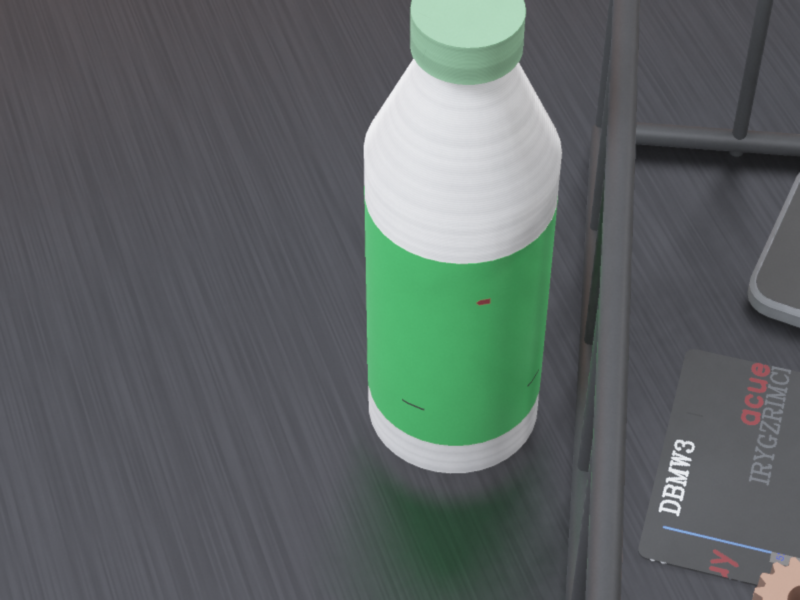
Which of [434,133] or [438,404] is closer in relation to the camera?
[434,133]

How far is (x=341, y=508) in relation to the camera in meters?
0.597

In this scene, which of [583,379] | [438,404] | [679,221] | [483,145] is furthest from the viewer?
[679,221]

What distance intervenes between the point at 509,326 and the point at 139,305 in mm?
155

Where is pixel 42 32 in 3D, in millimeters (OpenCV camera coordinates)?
(-140, -105, 741)

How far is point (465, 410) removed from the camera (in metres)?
0.580

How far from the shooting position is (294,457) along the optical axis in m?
0.610

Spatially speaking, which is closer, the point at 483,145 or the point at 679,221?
the point at 483,145

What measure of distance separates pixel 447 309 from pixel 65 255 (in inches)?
7.10

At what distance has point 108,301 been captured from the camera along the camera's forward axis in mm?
652

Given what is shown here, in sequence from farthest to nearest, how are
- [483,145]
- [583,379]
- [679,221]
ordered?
1. [679,221]
2. [583,379]
3. [483,145]

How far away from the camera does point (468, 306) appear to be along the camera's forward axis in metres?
0.542

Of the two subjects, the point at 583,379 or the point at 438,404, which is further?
the point at 583,379

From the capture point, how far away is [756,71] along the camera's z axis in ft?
2.182

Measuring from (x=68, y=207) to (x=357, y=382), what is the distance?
5.19 inches

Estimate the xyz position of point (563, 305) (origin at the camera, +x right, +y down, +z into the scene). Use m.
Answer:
(0.056, 0.002, 0.651)

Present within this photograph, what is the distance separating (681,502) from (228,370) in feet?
0.512

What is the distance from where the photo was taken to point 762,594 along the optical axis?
550 millimetres

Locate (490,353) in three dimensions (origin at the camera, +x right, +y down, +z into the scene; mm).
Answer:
(27, 16, 561)

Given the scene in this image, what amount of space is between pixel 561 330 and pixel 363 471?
8.9cm

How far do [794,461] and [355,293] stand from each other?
159 millimetres

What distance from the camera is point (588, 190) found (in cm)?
67.7

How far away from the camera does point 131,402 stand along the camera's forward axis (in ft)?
2.046
